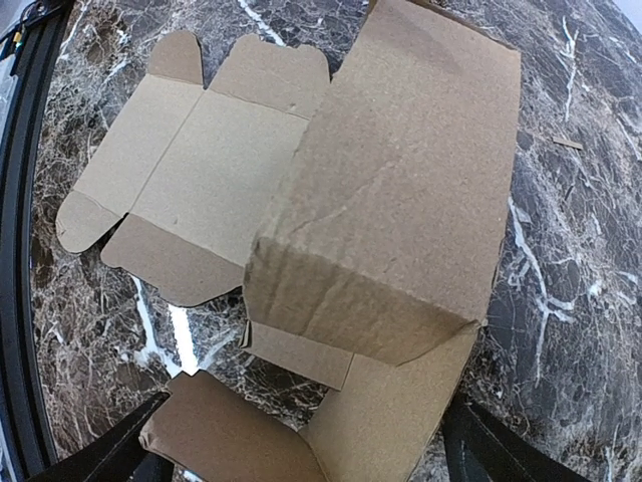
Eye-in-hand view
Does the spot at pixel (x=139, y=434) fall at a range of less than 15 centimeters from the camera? Yes
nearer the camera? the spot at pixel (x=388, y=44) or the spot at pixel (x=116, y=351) The spot at pixel (x=388, y=44)
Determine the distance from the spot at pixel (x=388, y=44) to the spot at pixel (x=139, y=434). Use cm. 13.2 centimeters
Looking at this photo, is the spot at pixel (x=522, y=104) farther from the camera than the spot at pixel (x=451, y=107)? Yes
